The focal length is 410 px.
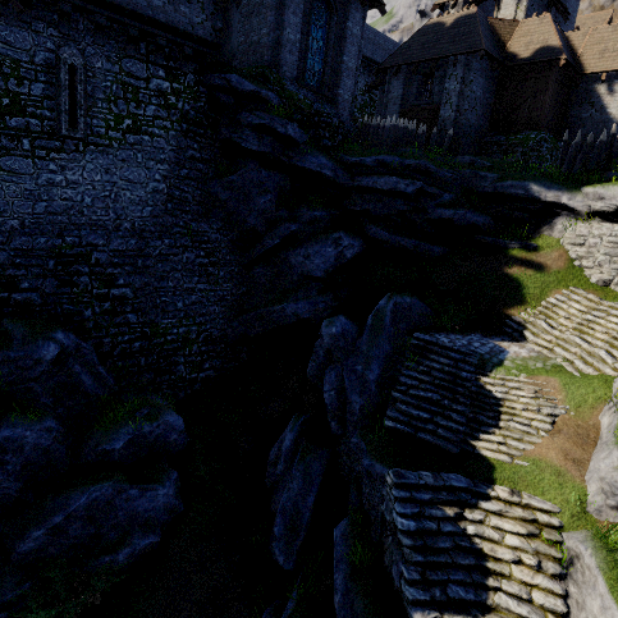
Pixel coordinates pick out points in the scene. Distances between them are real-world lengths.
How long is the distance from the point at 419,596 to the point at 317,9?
21995 millimetres

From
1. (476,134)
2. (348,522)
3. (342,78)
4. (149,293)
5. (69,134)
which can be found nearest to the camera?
(348,522)

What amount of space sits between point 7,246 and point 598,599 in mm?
17327

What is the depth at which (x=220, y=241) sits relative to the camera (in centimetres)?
1715

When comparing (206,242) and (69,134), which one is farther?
(206,242)

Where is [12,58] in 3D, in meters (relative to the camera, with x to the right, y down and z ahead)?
(-8.65, -7.31, 11.29)

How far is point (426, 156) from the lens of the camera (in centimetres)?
1988

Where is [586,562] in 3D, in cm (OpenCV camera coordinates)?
(580, 529, 906)

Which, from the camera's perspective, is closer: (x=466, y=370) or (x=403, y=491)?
(x=403, y=491)

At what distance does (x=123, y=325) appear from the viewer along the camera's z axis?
15.0m

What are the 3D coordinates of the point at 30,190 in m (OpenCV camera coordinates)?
(-8.85, -3.79, 12.47)

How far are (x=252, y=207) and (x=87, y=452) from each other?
10661 mm

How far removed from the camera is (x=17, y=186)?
12221 mm

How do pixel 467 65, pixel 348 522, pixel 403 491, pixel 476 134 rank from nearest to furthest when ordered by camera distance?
pixel 403 491, pixel 348 522, pixel 467 65, pixel 476 134

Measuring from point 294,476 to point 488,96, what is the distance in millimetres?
23740

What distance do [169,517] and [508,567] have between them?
372 inches

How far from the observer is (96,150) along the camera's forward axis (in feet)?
44.1

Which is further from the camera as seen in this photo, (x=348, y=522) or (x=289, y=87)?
(x=289, y=87)

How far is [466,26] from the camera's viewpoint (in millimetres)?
23238

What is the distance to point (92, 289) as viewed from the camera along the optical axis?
14.1 meters

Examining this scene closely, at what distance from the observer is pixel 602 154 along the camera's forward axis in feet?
61.5

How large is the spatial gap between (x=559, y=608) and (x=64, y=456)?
42.2 feet

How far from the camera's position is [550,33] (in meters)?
22.9
